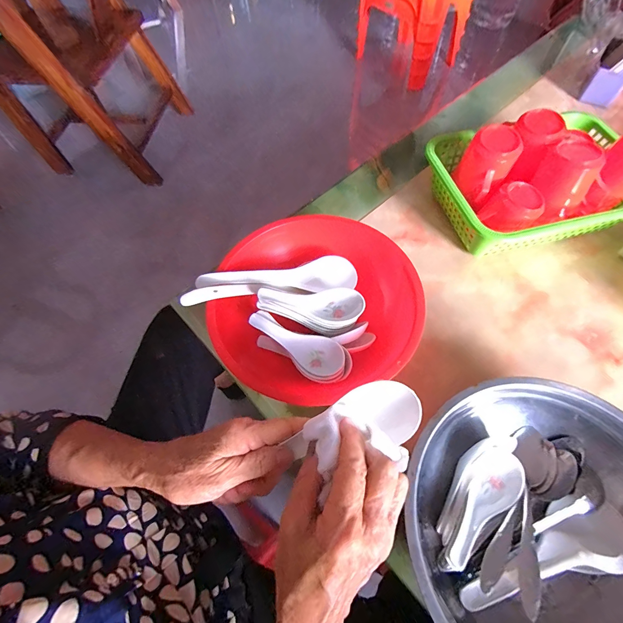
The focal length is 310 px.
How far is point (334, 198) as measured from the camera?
55.2 centimetres

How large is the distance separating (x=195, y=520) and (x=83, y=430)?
180 mm

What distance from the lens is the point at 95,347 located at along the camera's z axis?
183.6cm

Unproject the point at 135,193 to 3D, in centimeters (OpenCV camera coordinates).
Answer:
(-78.7, -52.7, 139.9)

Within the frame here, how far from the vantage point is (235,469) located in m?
0.23

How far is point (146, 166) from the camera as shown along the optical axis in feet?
4.20

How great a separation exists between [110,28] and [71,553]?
1688 mm

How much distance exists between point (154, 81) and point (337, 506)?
7.051ft

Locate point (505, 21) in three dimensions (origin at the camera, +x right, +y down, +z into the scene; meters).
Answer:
(1.181, -1.762, 1.895)

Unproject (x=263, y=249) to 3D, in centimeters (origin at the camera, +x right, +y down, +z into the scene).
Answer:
(-6.6, -8.5, 42.8)

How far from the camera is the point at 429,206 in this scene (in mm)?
534

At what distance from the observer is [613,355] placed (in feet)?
1.32

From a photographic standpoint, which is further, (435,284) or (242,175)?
(242,175)

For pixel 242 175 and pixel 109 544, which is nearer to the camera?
pixel 109 544

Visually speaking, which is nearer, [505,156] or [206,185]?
[505,156]

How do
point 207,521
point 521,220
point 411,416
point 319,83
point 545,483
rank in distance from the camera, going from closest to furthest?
point 411,416, point 545,483, point 207,521, point 521,220, point 319,83

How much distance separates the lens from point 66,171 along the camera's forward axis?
4.580ft

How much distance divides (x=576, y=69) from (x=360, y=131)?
4.160ft

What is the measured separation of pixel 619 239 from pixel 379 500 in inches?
22.29

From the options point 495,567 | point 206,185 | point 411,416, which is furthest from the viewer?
point 206,185

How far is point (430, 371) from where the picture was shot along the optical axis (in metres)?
0.40

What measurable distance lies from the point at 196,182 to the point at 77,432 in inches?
52.53

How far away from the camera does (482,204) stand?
452 mm
